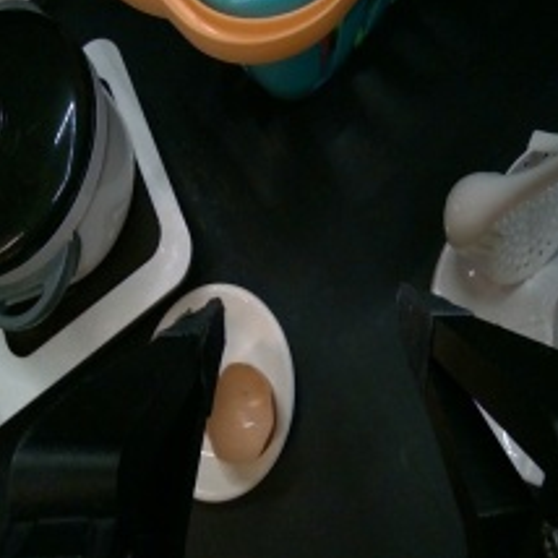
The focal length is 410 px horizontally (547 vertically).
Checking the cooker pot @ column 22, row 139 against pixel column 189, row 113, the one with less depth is the cooker pot @ column 22, row 139.
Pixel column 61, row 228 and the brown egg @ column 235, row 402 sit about 11.5 cm from each other.
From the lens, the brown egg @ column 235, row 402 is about 23.4 cm away.
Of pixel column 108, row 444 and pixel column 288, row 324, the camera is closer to pixel column 108, row 444.
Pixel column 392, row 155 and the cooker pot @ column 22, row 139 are 21.6 cm apart.
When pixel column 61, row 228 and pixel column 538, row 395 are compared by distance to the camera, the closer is pixel column 538, row 395.
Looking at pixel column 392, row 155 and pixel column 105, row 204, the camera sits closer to pixel column 105, row 204.
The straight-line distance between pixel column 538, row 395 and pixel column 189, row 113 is 28.4 cm.
